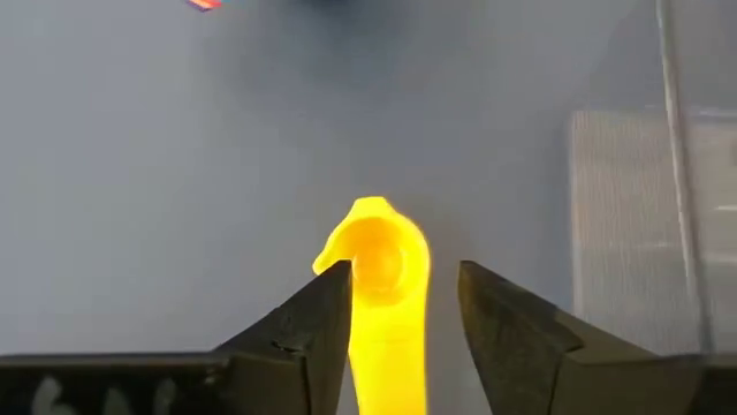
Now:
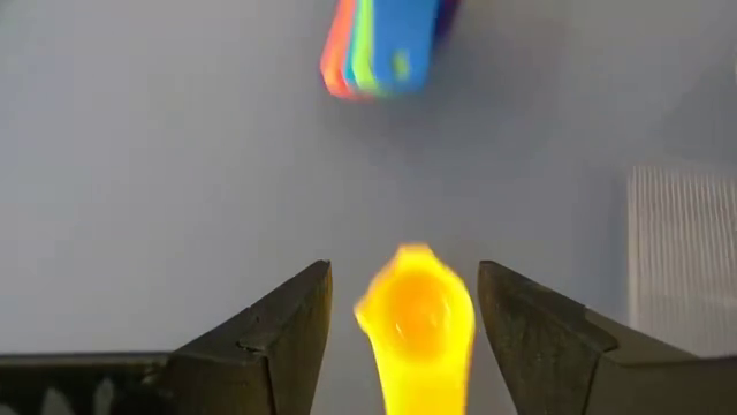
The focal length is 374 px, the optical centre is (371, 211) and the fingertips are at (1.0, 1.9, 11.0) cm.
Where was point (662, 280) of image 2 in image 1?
[601, 224]
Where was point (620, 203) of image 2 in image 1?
[561, 150]
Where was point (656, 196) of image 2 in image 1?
[593, 141]
